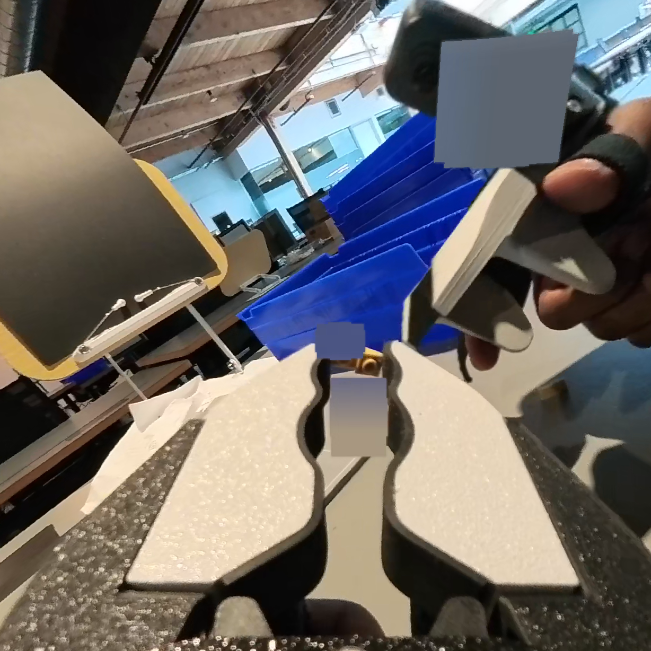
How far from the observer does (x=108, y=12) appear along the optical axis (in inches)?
124.25

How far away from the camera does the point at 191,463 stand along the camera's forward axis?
0.267 ft

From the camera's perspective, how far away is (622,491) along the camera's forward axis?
169 mm

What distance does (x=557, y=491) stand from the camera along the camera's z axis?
0.070 meters

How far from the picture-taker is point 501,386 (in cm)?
29.2

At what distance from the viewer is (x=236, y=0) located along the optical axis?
5.717 meters

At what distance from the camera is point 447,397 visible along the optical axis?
0.098m

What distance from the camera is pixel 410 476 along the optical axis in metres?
0.076

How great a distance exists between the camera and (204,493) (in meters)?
0.074
